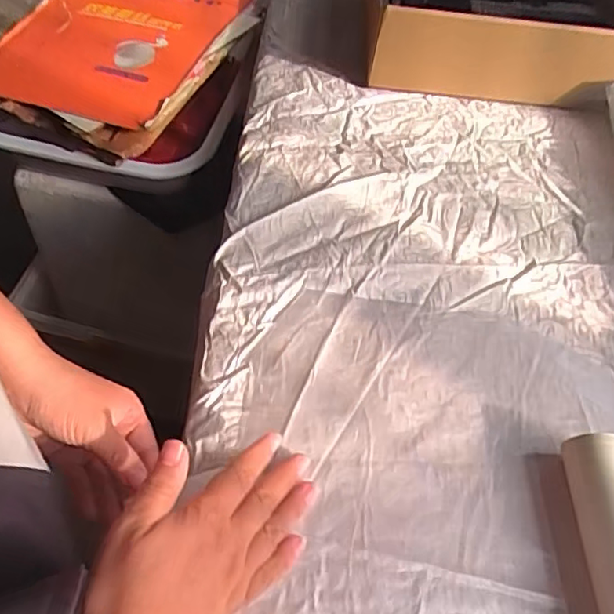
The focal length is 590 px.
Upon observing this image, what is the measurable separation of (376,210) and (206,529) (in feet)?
1.025

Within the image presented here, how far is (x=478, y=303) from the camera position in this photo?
1.560 feet

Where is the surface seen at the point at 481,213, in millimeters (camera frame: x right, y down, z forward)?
(156, -84, 533)

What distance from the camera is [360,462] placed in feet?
1.295

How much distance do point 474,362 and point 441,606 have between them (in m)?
0.167

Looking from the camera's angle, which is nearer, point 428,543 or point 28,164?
point 428,543

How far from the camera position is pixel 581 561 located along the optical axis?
0.373 m

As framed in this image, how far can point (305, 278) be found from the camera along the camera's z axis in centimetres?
46.9

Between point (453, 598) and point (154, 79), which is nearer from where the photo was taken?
point (453, 598)

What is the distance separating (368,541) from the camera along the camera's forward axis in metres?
0.367

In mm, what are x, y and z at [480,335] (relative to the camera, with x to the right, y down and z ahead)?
(132, 21, 459)

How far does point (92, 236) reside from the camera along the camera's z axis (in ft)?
2.480

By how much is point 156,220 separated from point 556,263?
1.457ft

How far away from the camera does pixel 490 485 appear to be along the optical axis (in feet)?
1.304

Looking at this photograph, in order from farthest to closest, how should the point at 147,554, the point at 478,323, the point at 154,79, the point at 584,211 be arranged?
the point at 154,79
the point at 584,211
the point at 478,323
the point at 147,554

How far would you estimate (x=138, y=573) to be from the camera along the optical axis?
0.913ft

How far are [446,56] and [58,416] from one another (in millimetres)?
526

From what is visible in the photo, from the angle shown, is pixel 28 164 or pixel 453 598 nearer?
pixel 453 598

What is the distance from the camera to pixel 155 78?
24.76 inches

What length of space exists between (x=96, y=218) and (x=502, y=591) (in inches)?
23.54

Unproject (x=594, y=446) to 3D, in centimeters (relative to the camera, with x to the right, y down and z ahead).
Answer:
(17.8, 8.6, 37.9)

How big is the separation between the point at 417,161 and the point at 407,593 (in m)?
0.371

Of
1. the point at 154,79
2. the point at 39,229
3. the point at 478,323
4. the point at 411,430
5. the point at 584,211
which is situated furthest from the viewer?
the point at 39,229
